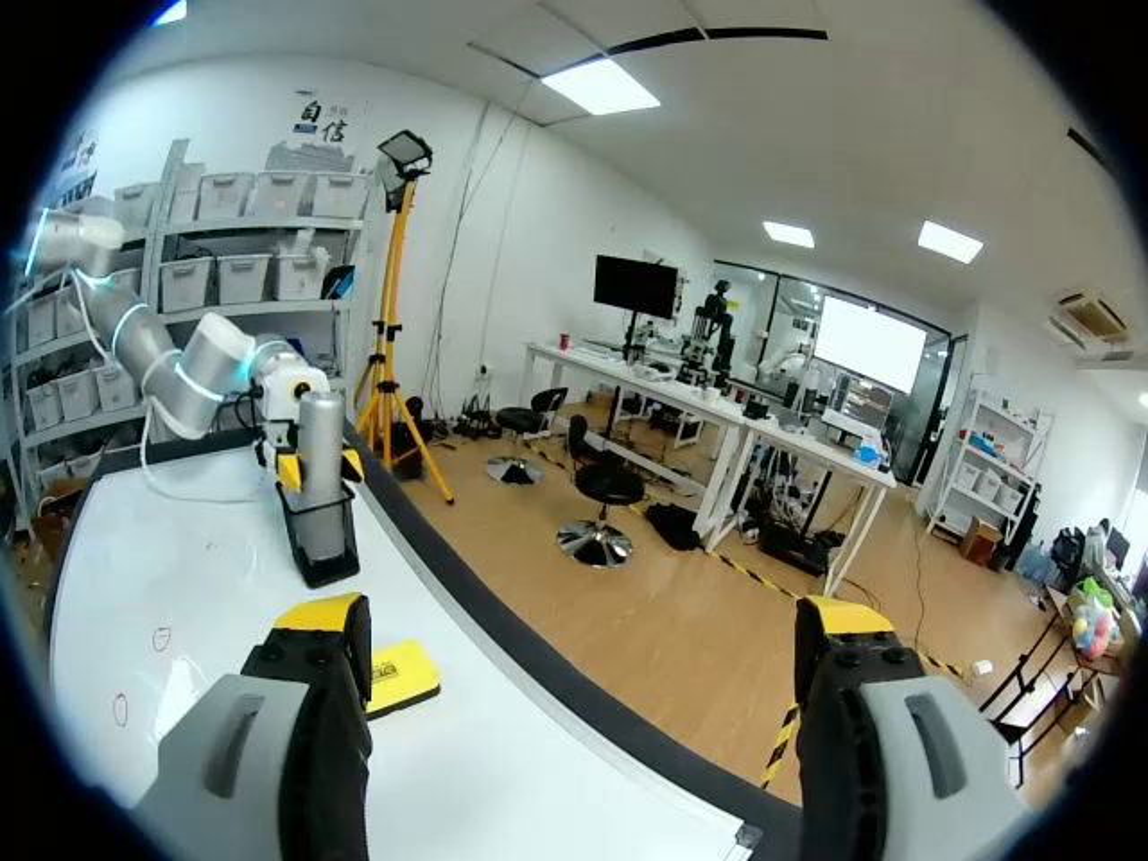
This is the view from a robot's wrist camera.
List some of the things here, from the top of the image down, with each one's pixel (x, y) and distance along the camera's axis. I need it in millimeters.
1. white plastic bin: [343, 196]; 1280 mm
2. white plastic bin: [300, 277]; 1318 mm
3. black monitor: [628, 284]; 2429 mm
4. white projector screen: [858, 339]; 1534 mm
5. white desk: [727, 417]; 1708 mm
6. yellow tripod: [373, 422]; 1889 mm
7. black stool: [513, 469]; 2371 mm
8. black stool: [603, 479]; 1673 mm

